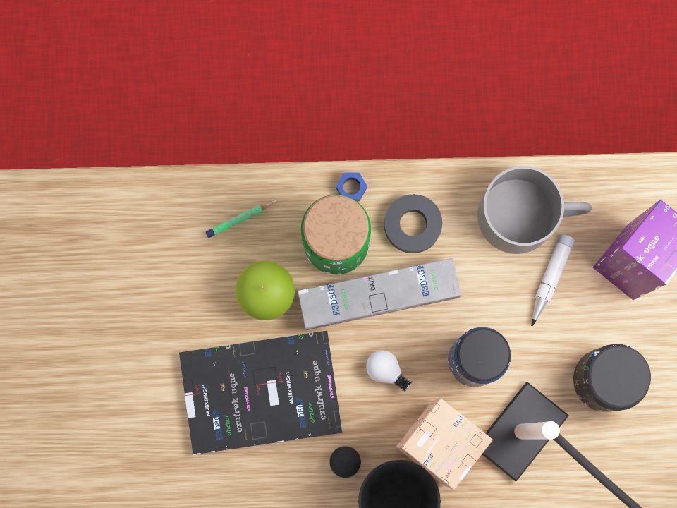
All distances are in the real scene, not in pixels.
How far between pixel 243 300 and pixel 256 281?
0.093ft

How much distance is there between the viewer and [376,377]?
1.854 metres

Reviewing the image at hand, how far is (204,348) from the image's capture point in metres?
1.876

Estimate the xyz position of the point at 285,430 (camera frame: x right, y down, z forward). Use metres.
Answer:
(-0.062, 0.205, 1.865)

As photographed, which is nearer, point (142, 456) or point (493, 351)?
point (493, 351)

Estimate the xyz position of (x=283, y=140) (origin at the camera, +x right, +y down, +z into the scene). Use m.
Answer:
(-0.092, -0.189, 2.670)

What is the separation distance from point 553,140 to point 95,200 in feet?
3.304

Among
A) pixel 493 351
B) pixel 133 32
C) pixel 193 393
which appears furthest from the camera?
pixel 133 32

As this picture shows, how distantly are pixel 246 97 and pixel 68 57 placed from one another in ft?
1.009

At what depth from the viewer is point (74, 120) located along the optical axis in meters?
2.674

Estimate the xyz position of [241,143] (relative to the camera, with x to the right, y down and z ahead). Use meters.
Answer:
(-0.162, -0.184, 2.669)

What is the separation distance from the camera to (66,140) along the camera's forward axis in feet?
8.762

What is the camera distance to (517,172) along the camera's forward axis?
1.855m

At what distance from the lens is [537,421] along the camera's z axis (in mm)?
1863

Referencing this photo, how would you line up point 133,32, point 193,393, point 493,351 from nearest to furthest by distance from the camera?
point 493,351
point 193,393
point 133,32

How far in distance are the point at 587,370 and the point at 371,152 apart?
3.121ft

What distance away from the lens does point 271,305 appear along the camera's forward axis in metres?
1.835

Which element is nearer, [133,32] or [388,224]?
[388,224]

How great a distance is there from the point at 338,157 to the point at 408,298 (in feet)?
2.755

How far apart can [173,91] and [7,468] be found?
3.175ft

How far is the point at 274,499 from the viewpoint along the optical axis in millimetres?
1868

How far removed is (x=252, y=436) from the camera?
1865mm
